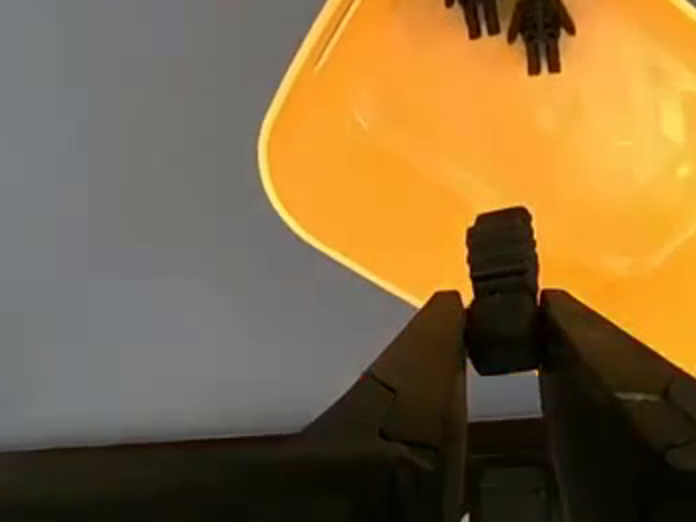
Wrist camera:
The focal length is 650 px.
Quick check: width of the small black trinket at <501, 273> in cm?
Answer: 1.1 cm
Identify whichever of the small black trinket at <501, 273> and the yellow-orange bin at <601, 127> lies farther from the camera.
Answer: the yellow-orange bin
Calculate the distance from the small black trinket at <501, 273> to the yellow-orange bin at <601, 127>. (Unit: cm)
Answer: 12.2 cm
